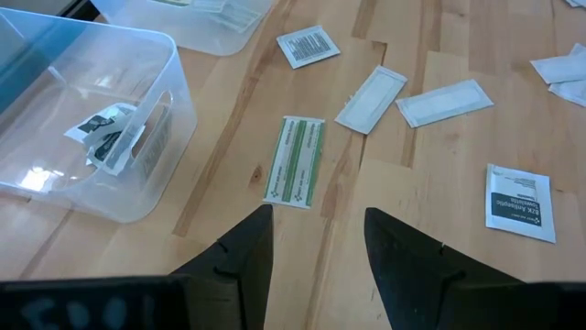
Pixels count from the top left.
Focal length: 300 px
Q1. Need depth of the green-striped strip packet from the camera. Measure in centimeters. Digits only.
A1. 25.6

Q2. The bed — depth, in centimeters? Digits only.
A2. No bed visible.

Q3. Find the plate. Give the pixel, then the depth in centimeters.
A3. No plate in this image.

